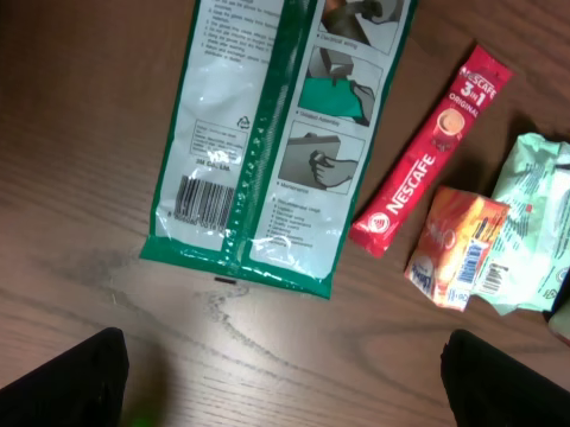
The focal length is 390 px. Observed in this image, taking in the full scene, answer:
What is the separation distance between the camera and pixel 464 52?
0.26m

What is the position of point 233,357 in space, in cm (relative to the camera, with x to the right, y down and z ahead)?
(-4.1, 11.3, 30.2)

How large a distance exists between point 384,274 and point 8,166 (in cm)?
27.7

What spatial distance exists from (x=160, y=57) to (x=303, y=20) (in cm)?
9.5

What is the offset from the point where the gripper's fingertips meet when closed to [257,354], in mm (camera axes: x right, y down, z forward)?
(-20, 77, 208)

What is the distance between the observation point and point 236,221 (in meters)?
0.26

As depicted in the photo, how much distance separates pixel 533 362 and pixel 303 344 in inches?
7.74

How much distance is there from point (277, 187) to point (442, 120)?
12.1cm

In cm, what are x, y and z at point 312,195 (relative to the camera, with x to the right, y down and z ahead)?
(1.9, -1.2, 25.8)

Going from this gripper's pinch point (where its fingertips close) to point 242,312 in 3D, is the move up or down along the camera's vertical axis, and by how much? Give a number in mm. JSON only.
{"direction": "down", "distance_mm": 42}

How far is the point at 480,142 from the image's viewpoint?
0.909ft

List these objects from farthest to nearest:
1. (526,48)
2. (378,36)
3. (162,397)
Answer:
1. (162,397)
2. (526,48)
3. (378,36)

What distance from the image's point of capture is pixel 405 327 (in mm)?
307

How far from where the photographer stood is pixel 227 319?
295mm

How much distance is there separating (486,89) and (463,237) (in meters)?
0.10

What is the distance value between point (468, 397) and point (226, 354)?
24.4 centimetres

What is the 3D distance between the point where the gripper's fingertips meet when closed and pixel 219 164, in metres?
0.18

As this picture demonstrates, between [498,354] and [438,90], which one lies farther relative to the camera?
[438,90]

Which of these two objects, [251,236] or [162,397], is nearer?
[251,236]

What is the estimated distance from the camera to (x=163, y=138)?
0.26 m

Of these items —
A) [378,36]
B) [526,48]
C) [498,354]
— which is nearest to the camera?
[498,354]

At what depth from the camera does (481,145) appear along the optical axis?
0.910ft

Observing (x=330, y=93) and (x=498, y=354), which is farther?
(x=330, y=93)

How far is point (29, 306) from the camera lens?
282 millimetres

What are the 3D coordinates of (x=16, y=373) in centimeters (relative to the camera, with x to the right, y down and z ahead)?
(-20.8, 12.4, 29.4)

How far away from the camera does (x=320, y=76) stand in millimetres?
242

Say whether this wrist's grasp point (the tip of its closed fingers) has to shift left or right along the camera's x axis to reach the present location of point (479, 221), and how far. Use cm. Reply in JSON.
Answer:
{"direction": "right", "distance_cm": 12.0}
